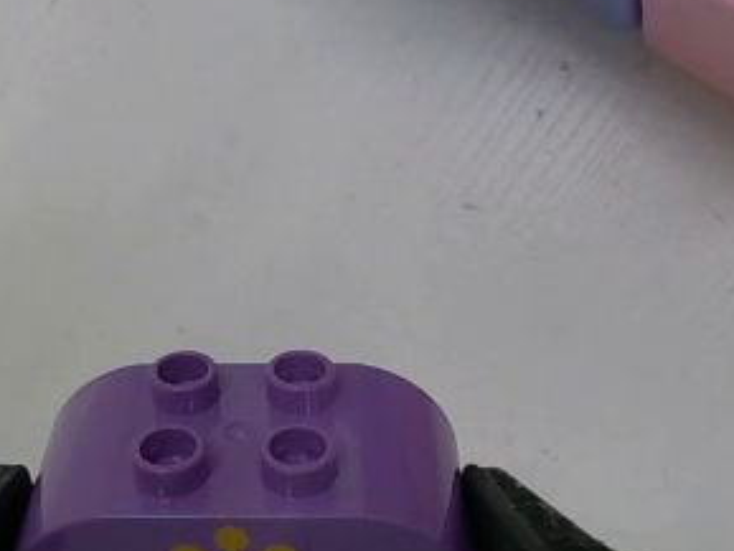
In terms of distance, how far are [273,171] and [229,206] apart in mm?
17

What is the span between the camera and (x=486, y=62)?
27.7 cm

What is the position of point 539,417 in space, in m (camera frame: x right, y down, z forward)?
(0.046, 0.038, 0.268)

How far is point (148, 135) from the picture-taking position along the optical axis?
11.93 inches

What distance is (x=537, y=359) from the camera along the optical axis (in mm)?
269

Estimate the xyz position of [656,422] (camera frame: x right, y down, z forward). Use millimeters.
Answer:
(74, 38, 260)

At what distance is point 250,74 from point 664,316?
0.134 meters

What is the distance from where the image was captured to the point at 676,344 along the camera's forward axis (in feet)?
0.853

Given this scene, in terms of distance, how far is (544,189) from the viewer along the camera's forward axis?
0.271 metres

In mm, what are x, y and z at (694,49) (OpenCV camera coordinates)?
(74, -51, 239)

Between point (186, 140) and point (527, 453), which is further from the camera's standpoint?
point (186, 140)

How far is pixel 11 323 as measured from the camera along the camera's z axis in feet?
1.028

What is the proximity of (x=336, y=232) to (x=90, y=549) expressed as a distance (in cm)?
17.7

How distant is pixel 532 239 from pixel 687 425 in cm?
6.2

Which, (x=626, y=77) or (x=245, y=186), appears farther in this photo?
(x=245, y=186)

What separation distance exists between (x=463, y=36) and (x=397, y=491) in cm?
18.3

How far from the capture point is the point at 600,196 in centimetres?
26.7

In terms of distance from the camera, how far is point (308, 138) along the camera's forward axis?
0.289 metres

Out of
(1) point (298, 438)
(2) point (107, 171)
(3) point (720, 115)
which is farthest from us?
(2) point (107, 171)

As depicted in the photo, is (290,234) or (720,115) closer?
(720,115)

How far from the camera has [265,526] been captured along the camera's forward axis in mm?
116

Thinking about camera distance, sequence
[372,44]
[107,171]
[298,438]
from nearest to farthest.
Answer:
[298,438] < [372,44] < [107,171]

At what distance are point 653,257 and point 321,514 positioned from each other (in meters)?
0.170
